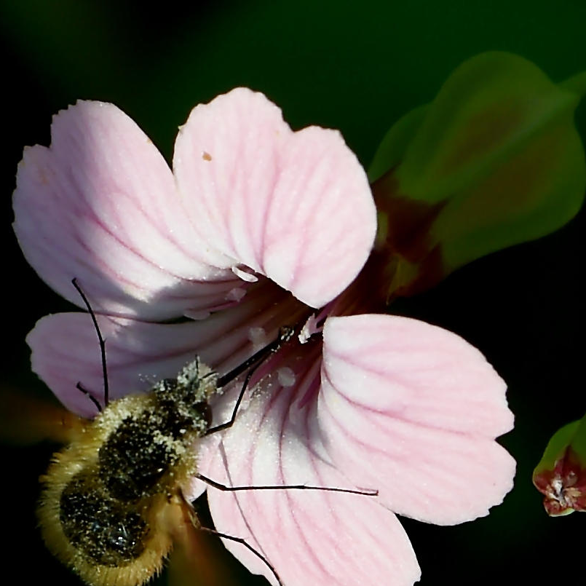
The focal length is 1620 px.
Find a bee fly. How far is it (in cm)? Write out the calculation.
Location: (137, 477)
Endpoints: (73, 570), (284, 330)
Span in pixels = sqrt((284 - 73)**2 + (570 - 330)**2) = 320 px
Actual span ~ 1.1 cm
Depth = focal length * actual span / span in pixels = 1620 * 1.1 / 320 = 5.6 cm
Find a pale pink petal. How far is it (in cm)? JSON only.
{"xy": [149, 346], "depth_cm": 5.8}
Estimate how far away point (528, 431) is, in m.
0.07
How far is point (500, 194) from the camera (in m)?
0.06
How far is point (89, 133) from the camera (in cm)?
5.3
